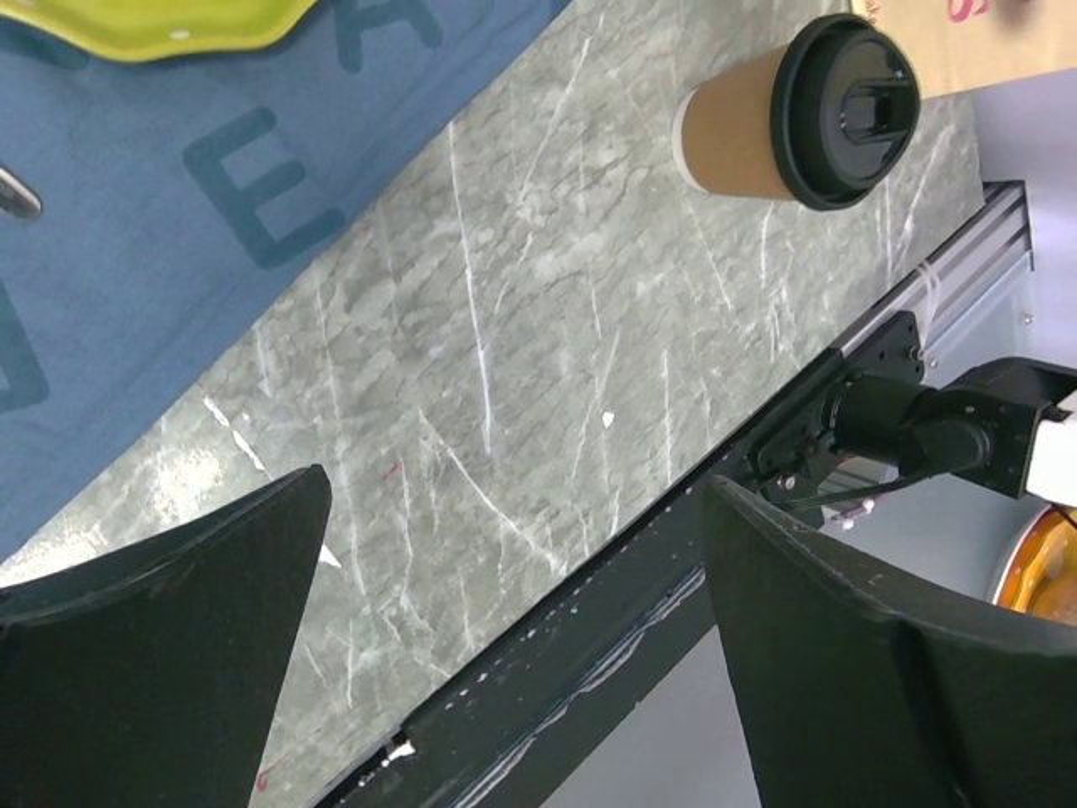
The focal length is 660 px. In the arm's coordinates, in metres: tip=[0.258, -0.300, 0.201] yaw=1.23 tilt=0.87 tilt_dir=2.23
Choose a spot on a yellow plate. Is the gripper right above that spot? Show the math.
Yellow plate: at (113, 29)
Going straight down, the gripper lands at: (311, 382)
Offset right in the picture: about -0.067 m
Offset up in the picture: about 0.134 m
Picture right, in the arm's axes = (cos(yaw), sin(yaw)) = (cos(1.23), sin(1.23)) = (0.334, 0.942)
Picture up, in the arm's axes = (-sin(yaw), cos(yaw)) = (-0.942, 0.334)
Move = offset right * picture right + offset up * picture up = -0.067 * (0.334, 0.942) + 0.134 * (-0.942, 0.334) = (-0.149, -0.018) m
New position = tip + move = (0.258, -0.300) + (-0.149, -0.018) = (0.109, -0.318) m
Length of the move = sqrt((-0.149)^2 + (-0.018)^2) = 0.150 m
Lined up (within 0.02 m)? 0.150 >= 0.02, so no
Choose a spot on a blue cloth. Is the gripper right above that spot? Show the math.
Blue cloth: at (192, 180)
Going straight down, the gripper lands at: (311, 382)
Offset right in the picture: about -0.044 m
Offset up in the picture: about 0.086 m
Picture right, in the arm's axes = (cos(yaw), sin(yaw)) = (cos(1.23), sin(1.23)) = (0.334, 0.942)
Picture up, in the arm's axes = (-sin(yaw), cos(yaw)) = (-0.942, 0.334)
Move = offset right * picture right + offset up * picture up = -0.044 * (0.334, 0.942) + 0.086 * (-0.942, 0.334) = (-0.096, -0.013) m
New position = tip + move = (0.258, -0.300) + (-0.096, -0.013) = (0.162, -0.313) m
Length of the move = sqrt((-0.096)^2 + (-0.013)^2) = 0.097 m
Lined up (within 0.02 m)? 0.097 >= 0.02, so no
